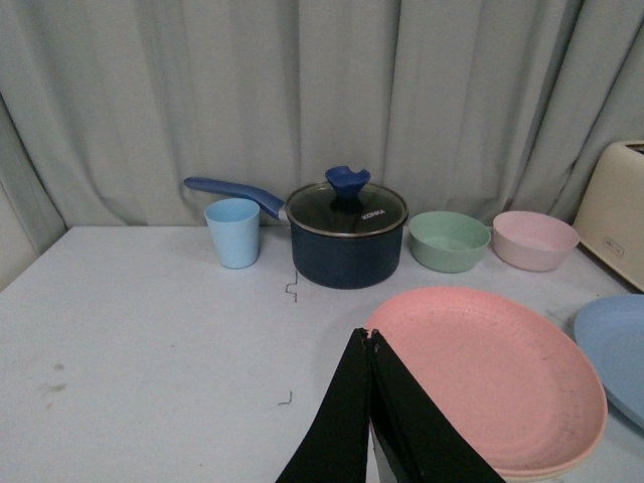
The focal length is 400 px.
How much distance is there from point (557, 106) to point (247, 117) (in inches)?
17.37

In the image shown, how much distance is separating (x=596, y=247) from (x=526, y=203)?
4.71 inches

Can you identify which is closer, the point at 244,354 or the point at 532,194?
the point at 244,354

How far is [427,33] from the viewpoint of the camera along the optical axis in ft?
1.63

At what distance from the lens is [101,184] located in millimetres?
635

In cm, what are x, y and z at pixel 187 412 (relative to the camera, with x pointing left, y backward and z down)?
(13.0, -38.7, 15.9)

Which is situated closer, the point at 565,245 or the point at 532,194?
the point at 565,245

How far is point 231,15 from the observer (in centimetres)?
48.7

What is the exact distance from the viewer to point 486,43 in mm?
520

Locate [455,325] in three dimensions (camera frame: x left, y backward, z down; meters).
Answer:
(-0.157, -0.472, 0.091)

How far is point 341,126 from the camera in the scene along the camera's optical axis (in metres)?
0.57

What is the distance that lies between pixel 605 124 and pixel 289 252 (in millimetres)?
500

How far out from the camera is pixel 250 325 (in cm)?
48.9

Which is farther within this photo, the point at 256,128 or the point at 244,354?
the point at 256,128

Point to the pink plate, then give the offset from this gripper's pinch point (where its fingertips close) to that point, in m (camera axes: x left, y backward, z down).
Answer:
(493, 367), offset (-0.172, -0.319, 0.105)

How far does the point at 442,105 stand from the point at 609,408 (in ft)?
1.33

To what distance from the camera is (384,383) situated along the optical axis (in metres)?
0.08

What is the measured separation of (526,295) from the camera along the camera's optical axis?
1.775ft
